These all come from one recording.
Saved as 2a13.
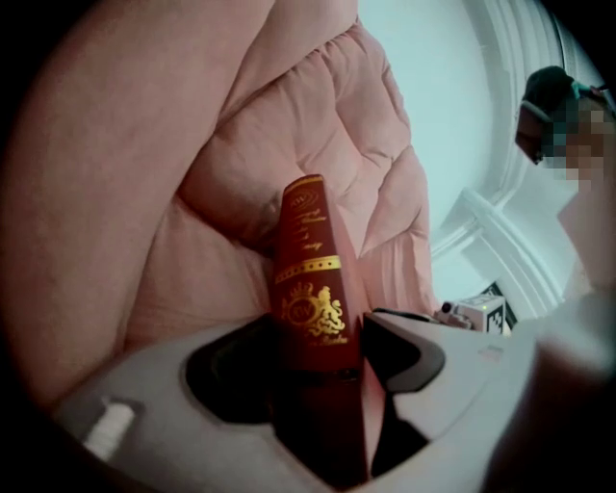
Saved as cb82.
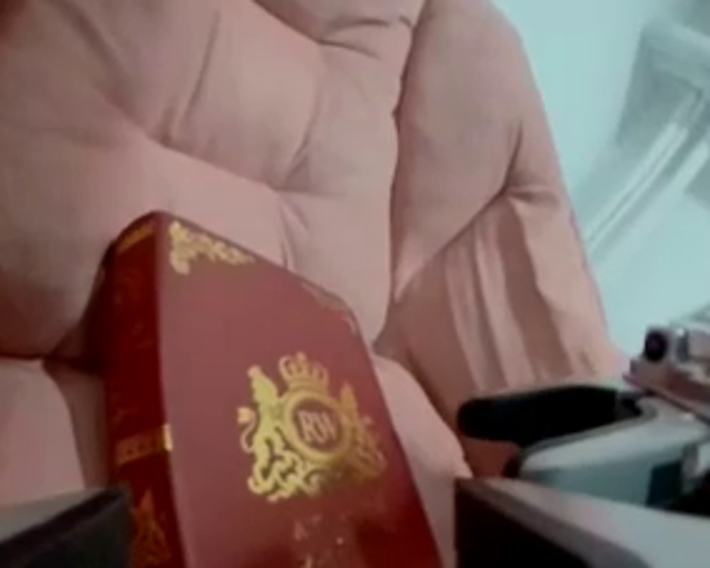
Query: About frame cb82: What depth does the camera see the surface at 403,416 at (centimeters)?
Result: 28.1
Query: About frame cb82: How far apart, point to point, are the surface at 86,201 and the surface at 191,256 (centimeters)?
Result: 5.7
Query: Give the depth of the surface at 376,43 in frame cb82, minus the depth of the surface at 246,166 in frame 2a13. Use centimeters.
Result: 21.9
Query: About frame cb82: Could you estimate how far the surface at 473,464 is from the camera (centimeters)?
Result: 28.7
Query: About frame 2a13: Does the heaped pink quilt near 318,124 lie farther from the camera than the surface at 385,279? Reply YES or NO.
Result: NO.
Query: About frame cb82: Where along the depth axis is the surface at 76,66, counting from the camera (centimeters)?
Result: 13.8
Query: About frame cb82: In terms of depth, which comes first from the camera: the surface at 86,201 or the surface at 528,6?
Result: surface at 86,201
